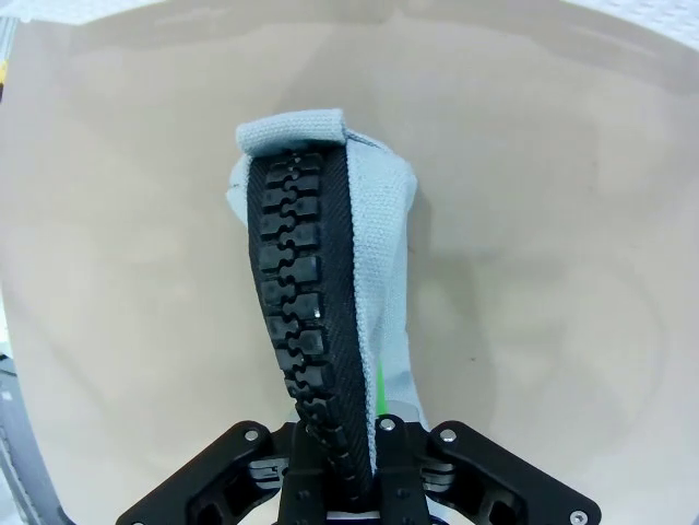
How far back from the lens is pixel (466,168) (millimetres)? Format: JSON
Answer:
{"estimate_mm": 163}
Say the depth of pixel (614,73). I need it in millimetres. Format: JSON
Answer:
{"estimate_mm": 137}
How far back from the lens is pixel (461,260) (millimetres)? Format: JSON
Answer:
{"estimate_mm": 172}
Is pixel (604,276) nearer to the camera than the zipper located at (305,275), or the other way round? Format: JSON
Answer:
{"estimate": "zipper located at (305,275)"}
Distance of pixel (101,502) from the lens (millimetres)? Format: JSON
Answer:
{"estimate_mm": 285}
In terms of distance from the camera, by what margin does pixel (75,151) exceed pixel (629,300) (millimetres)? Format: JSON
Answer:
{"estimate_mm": 48}
